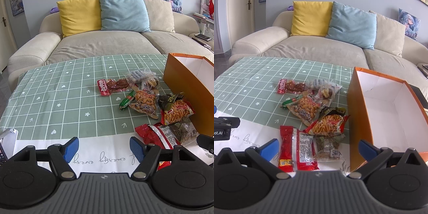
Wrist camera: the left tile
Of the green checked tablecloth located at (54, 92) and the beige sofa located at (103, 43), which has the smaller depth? the green checked tablecloth
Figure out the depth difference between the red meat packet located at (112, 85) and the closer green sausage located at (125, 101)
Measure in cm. 5.5 centimeters
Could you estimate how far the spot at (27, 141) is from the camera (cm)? 28.4 centimeters
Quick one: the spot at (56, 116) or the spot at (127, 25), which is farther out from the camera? the spot at (127, 25)
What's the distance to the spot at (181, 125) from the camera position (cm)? 26.2 centimeters
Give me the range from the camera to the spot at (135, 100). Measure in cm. 33.9 centimeters
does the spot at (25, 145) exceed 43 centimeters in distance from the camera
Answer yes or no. no
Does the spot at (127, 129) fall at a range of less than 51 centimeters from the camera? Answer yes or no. yes
